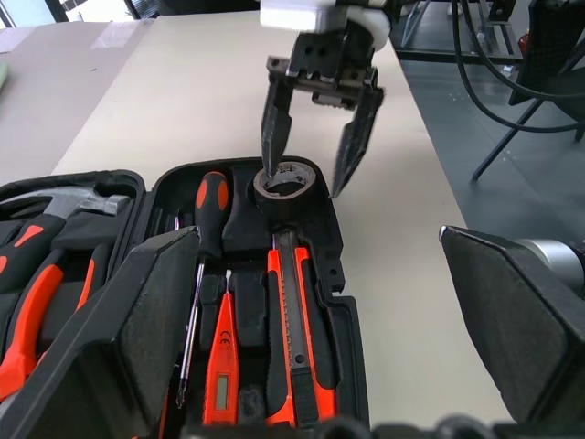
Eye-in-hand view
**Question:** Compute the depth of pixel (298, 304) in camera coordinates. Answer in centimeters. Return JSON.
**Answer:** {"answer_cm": 22.0}

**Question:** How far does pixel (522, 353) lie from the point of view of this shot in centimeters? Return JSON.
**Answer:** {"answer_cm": 6.8}

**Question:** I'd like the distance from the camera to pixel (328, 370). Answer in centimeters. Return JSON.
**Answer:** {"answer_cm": 19.5}

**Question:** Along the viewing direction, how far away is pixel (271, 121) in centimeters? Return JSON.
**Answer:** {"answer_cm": 26.2}

